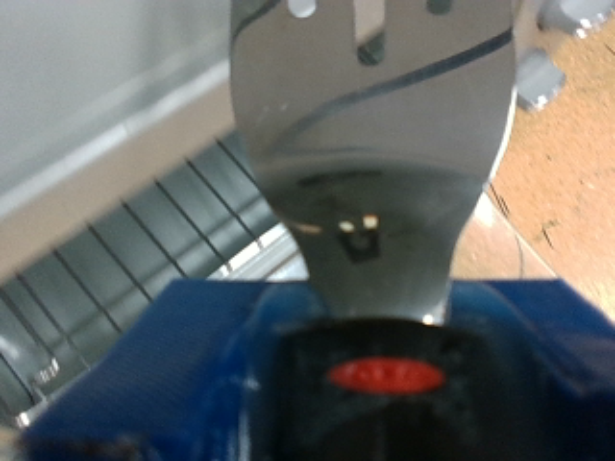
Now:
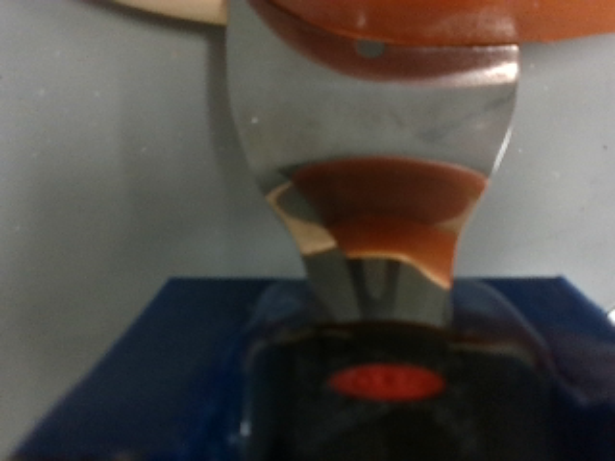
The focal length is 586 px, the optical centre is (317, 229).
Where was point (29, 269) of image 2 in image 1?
out of view
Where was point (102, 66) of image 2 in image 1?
out of view
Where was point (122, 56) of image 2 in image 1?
out of view
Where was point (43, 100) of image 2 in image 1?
out of view
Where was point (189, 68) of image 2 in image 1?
out of view
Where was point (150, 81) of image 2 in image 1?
out of view
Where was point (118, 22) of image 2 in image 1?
out of view
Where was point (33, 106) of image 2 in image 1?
out of view
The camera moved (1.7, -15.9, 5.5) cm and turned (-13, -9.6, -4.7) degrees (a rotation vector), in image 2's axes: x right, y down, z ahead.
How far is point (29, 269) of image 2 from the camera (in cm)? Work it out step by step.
Same point in image 1: out of view, so can't triangulate
Depth by eye ≈ 10.7 cm
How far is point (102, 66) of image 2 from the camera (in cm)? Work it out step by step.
Same point in image 1: out of view, so can't triangulate
Depth by eye ≈ 11.0 cm
